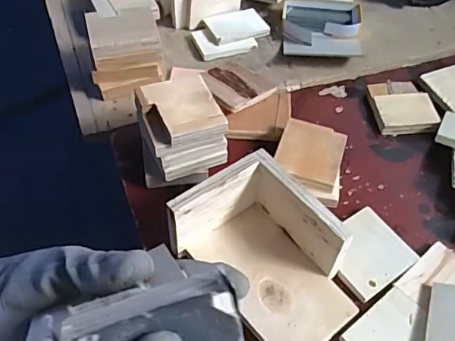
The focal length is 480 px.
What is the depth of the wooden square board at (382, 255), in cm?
56.8
